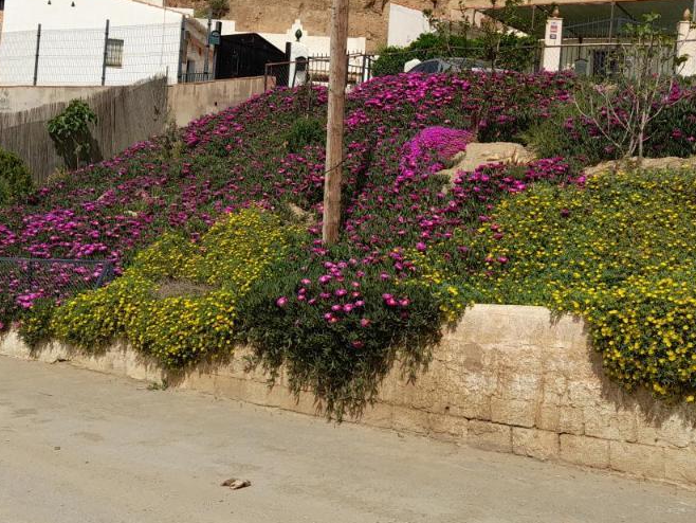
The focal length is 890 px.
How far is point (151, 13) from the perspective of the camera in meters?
27.2

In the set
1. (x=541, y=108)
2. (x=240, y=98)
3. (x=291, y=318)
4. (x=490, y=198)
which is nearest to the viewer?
(x=291, y=318)

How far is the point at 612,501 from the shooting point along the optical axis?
6.41 meters

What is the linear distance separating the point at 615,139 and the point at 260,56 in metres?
24.5

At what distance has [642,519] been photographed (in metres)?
6.06

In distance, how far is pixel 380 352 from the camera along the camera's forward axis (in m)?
8.34

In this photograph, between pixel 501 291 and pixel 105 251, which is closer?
pixel 501 291

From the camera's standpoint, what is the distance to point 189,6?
167 ft

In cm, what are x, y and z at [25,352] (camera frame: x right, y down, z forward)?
(-425, 117, 1210)

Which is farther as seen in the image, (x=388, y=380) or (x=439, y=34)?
(x=439, y=34)

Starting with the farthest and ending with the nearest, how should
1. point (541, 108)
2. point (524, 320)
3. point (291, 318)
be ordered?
point (541, 108) → point (291, 318) → point (524, 320)

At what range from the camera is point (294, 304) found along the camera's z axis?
888 cm

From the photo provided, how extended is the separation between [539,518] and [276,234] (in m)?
6.32

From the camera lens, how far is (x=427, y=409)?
8099 millimetres

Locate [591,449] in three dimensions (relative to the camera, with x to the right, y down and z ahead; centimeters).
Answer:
(193, 148, 709)

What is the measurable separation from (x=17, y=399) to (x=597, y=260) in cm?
629

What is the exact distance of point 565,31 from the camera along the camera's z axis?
26.6 m

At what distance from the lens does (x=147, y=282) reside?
1148 cm

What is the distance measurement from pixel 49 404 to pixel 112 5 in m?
21.0

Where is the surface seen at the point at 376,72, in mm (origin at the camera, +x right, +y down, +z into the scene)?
(696, -4694, 21673)

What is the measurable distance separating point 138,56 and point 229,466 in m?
20.8

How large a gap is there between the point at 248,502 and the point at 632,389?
2997 millimetres

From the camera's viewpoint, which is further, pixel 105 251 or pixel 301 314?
pixel 105 251
